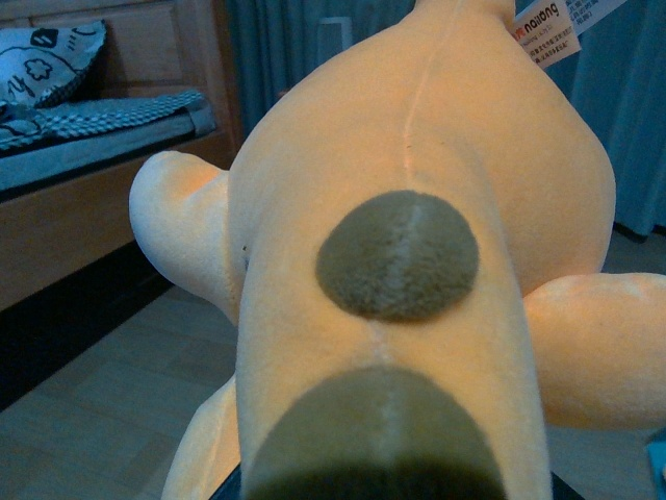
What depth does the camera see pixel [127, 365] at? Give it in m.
0.998 metres
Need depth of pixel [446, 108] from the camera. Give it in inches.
3.6 inches
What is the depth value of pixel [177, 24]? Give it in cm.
97.3 centimetres
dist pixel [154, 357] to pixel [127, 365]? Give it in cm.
6.4 centimetres
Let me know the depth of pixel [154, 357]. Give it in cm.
101.2 centimetres
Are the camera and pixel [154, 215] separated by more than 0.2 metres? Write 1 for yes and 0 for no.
0
